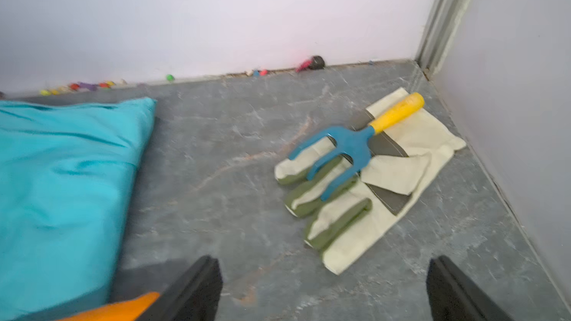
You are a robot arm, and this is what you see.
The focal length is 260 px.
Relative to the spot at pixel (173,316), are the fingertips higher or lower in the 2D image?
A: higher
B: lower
A
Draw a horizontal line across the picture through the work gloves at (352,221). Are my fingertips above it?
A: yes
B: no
B
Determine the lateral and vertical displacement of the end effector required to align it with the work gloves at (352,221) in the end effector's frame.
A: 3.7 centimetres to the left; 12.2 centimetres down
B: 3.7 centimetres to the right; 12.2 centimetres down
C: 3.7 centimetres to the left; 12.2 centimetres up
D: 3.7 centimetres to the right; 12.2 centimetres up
B
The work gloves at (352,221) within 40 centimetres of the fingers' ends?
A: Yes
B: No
A
